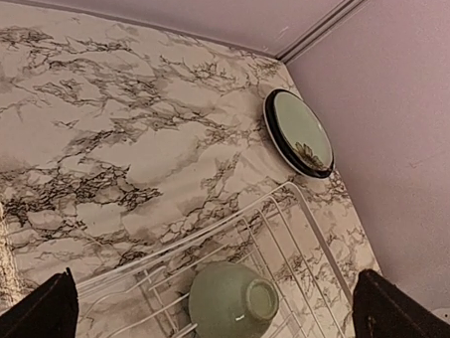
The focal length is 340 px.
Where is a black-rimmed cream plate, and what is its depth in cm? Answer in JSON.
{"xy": [298, 134], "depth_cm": 73.7}
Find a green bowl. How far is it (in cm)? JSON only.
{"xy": [234, 303], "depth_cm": 32.4}
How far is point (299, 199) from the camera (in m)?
0.641
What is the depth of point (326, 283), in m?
0.557
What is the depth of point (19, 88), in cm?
37.5
